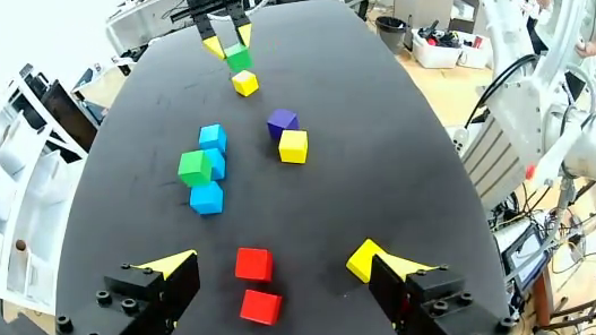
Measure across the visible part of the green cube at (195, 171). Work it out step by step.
Physical size ≈ 3.9 cm
Edge pixels: (195, 152), (195, 186)
Size in the image = 186 - 152 = 34 px
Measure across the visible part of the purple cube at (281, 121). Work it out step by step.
Physical size ≈ 4.1 cm
Edge pixels: (268, 129), (295, 114)
Size in the image = √((295 - 268)² + (129 - 114)²) = 31 px
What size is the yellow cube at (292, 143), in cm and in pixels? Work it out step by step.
Physical size ≈ 4.0 cm
Edge pixels: (292, 130), (292, 162)
Size in the image = 162 - 130 = 32 px
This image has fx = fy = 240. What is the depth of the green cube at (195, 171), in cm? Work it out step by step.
Depth = focal length · physical size / size in the image = 240 · 3.9 / 34 = 27.5 cm
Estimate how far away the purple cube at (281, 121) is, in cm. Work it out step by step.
Depth = focal length · physical size / size in the image = 240 · 4.1 / 31 = 31.7 cm
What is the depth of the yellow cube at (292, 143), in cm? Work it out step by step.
Depth = focal length · physical size / size in the image = 240 · 4.0 / 32 = 30.0 cm
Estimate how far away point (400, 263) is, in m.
0.090
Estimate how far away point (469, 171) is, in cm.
53.7
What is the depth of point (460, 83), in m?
1.443
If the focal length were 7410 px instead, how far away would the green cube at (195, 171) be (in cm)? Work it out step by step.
Depth = focal length · physical size / size in the image = 7410 · 3.9 / 34 = 850.0 cm
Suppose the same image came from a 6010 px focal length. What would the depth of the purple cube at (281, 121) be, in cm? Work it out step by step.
Depth = focal length · physical size / size in the image = 6010 · 4.1 / 31 = 794.9 cm
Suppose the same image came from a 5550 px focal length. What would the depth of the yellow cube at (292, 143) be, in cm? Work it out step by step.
Depth = focal length · physical size / size in the image = 5550 · 4.0 / 32 = 693.8 cm
